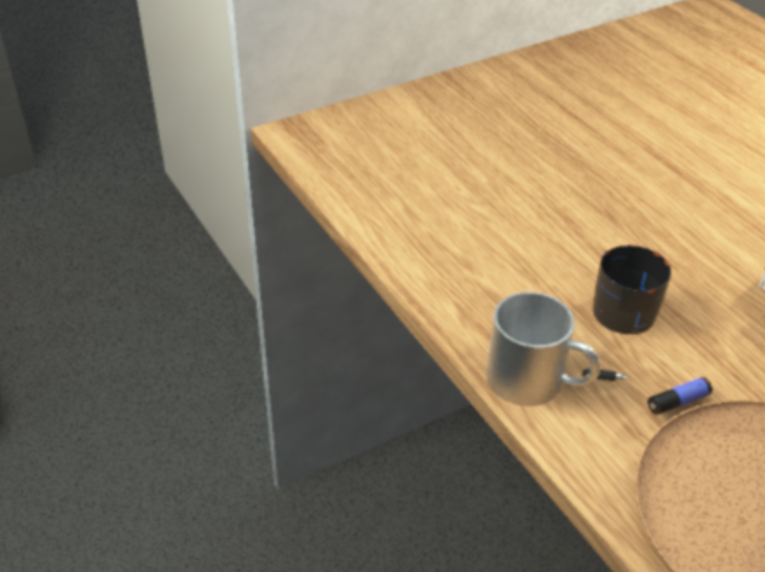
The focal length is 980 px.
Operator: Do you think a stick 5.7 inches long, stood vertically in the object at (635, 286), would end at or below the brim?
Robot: no
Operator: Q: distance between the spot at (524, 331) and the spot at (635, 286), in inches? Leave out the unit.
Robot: 7.0
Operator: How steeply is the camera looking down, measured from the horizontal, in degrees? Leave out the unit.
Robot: 42
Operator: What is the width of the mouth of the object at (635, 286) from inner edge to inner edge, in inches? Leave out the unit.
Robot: 3.0
